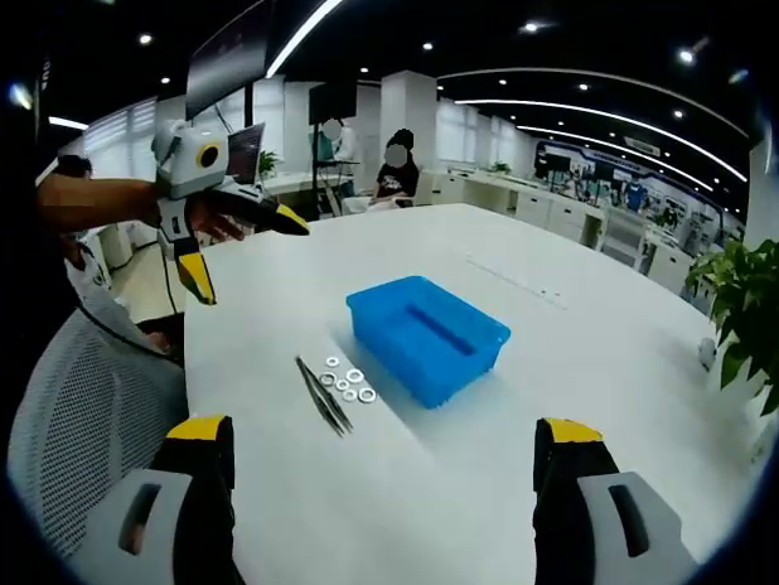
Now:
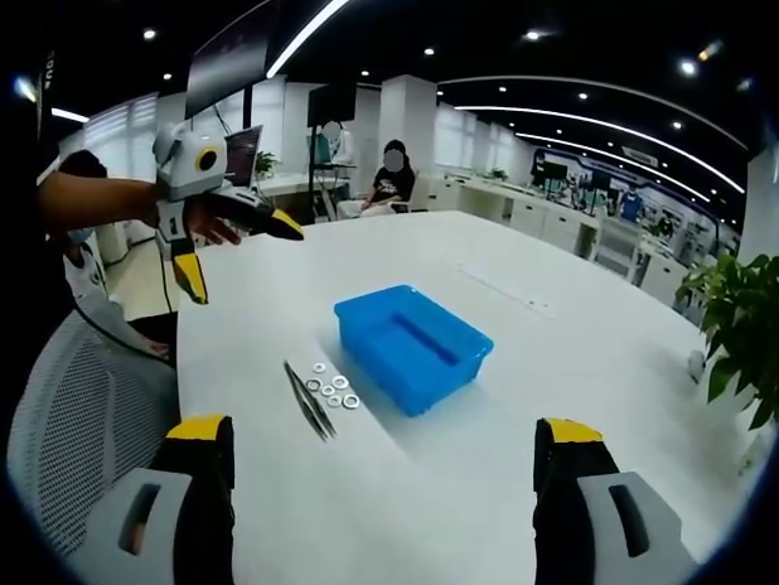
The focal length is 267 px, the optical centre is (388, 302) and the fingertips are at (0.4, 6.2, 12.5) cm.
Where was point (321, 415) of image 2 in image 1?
[336, 410]
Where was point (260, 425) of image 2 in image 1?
[271, 422]
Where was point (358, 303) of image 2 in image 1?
[371, 294]
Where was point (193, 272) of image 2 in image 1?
[199, 272]
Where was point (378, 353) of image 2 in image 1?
[394, 345]
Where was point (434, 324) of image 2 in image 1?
[448, 314]
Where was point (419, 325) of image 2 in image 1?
[433, 316]
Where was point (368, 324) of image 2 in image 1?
[382, 316]
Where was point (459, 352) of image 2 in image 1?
[475, 341]
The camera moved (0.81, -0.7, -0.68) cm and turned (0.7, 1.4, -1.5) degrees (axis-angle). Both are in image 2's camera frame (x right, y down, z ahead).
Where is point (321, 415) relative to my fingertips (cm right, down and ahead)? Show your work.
In image 1: (336, 410)
Lens distortion: small
Corrected for the turn = (336, 410) rotated by (-0.7, -1.4, 1.5) degrees = (326, 413)
Shift in x = 326 - 321 = 5 px, too small to triangulate
Depth by eye ≈ 24.7 cm
Right of the camera ≈ -6.8 cm
Down from the camera ≈ 11.5 cm
From the fingertips = (right, down, depth) - fingertips = (-6.8, 11.5, 24.7) - (0.4, 6.2, 12.5) = (-7.2, 5.3, 12.2) cm
Would closing now pinch that exact spot? no
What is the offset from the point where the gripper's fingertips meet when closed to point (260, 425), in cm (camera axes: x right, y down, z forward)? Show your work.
In image 1: (271, 422)
Lens distortion: too large to triangulate
Depth by eye ≈ 22.5 cm
Right of the camera ≈ -12.9 cm
Down from the camera ≈ 12.4 cm
From the fingertips = (right, down, depth) - fingertips = (-12.9, 12.4, 22.5) - (0.4, 6.2, 12.5) = (-13.3, 6.2, 10.0) cm
Would closing now pinch that exact spot? no
